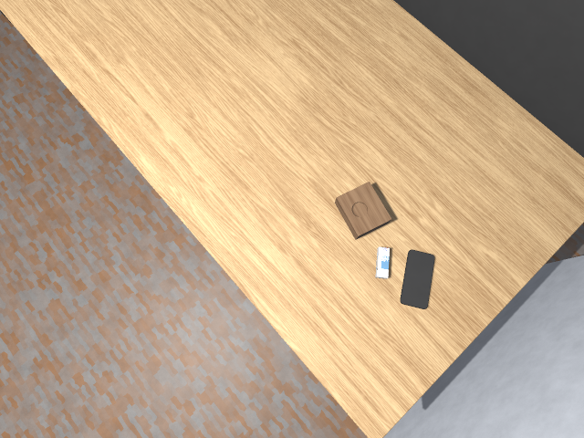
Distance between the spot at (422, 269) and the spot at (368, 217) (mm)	206
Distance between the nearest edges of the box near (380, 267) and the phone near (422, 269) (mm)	45
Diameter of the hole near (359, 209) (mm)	44
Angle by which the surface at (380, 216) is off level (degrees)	0
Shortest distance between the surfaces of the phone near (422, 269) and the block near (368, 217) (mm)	95
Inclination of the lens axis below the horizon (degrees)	75
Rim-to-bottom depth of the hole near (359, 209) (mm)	7
